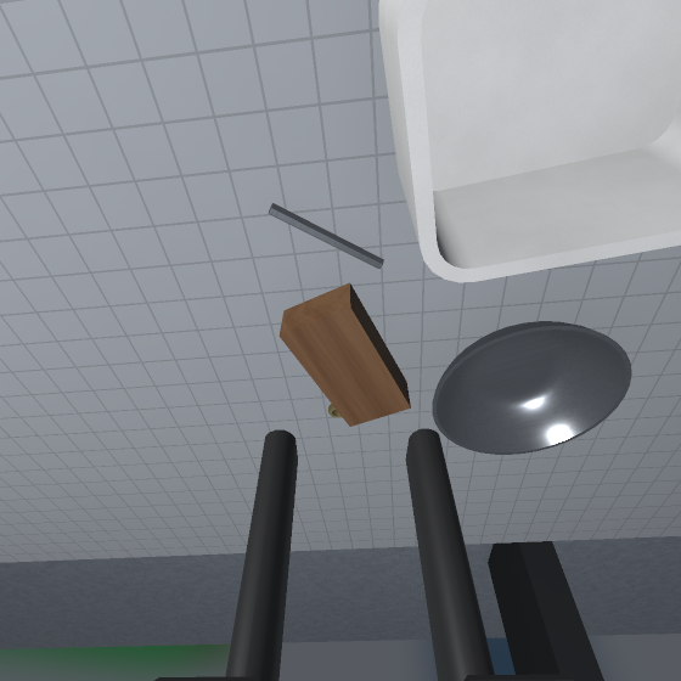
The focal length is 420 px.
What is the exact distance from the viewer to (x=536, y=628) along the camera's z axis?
1.865 metres

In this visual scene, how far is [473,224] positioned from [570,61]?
8.4cm

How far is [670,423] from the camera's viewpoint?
1.177ft

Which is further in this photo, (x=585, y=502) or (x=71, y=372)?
(x=585, y=502)

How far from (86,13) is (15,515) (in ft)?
1.695

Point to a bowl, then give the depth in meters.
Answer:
[530,388], 0.325 meters

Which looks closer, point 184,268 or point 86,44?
point 86,44

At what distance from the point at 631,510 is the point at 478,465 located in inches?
8.06

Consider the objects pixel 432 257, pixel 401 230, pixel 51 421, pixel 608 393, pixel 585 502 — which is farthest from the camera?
pixel 585 502

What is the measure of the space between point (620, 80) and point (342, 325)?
18.1cm

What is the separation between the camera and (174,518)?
1.558 feet

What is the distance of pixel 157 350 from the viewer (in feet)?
1.008

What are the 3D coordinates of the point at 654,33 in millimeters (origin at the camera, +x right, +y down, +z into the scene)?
(136, -133, 181)

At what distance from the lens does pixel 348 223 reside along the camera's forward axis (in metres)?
0.241

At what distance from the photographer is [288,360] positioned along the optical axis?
31.3 centimetres

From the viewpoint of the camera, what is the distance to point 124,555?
1.771 feet

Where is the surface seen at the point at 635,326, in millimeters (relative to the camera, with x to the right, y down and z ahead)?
(205, -10, 290)

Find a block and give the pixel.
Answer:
[345, 355]

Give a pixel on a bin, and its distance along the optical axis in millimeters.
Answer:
[535,129], 206 millimeters

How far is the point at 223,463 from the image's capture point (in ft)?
1.321
